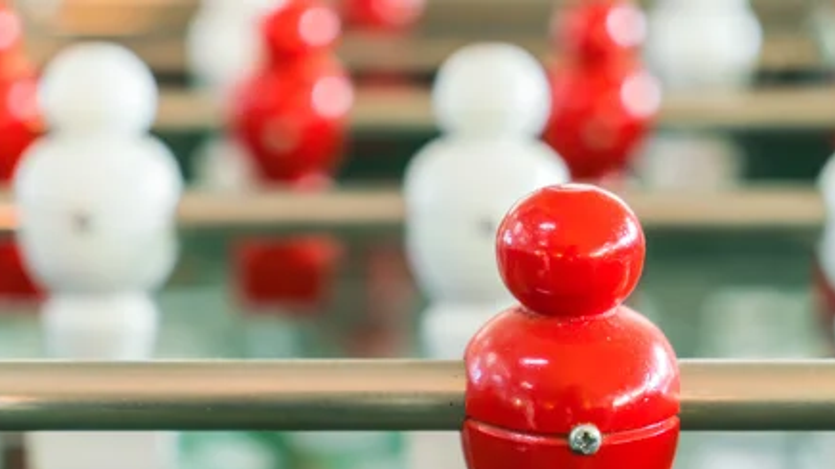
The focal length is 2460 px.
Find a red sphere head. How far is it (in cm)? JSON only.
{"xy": [571, 251], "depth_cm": 45.4}
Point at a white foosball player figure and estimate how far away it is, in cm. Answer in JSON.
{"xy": [470, 213], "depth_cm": 63.9}
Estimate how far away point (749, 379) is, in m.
0.473
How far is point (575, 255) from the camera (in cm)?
45.4
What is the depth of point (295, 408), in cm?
47.5
